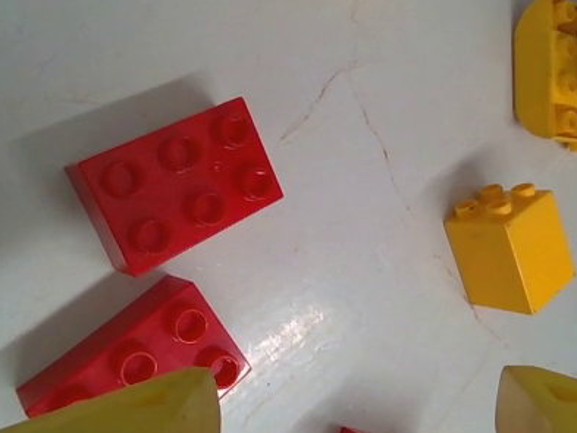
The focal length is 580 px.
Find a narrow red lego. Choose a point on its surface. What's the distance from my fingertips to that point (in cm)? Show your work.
Where the fingertips would meet: at (356, 397), depth ≈ 9.4 cm
Narrow red lego: at (162, 191), depth ≈ 14.8 cm
Forward = object depth − fingertip depth = 14.8 − 9.4 = 5.4 cm
Right of the fingertips ≈ -4.9 cm
Down from the fingertips ≈ -3.3 cm
Straight-line distance = √(forward² + right² + down²) = √(5.4² + (-4.9)² + (-3.3)²) = 8.0 cm
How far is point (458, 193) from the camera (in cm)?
23.9
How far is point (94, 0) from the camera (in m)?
0.158
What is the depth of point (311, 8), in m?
0.200
